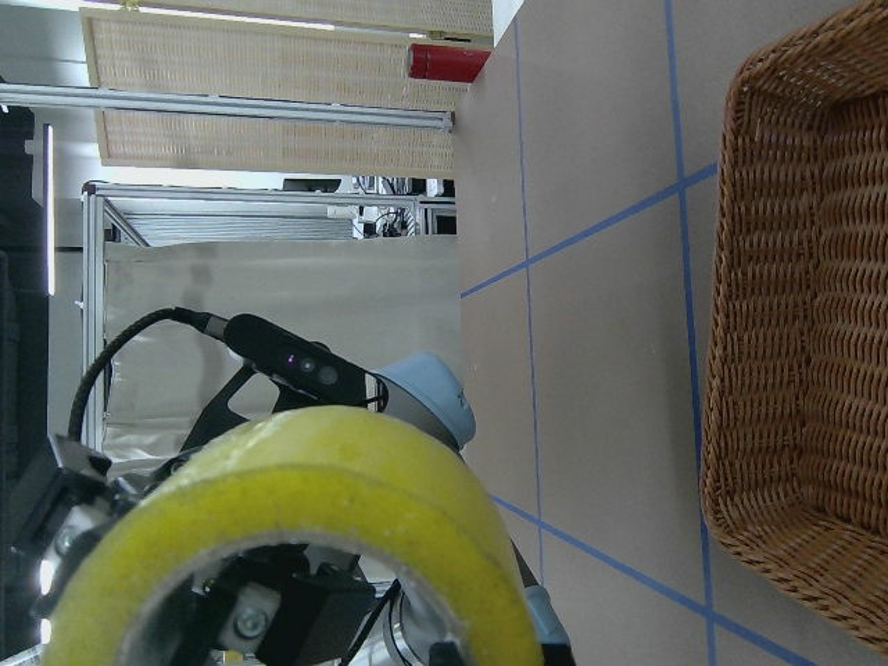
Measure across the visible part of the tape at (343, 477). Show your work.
True span ≈ 7.4 cm
Opposite edges: (107, 536), (507, 536)
Apparent span = 507 - 107 = 400 px
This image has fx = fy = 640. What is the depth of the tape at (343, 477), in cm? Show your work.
Distance = focal length * true span / apparent span = 640 * 7.4 / 400 = 11.8 cm
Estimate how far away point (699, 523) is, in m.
0.596
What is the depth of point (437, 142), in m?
1.893
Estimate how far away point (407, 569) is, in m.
0.109
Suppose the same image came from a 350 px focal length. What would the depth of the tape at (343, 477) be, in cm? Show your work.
Distance = focal length * true span / apparent span = 350 * 7.4 / 400 = 6.5 cm
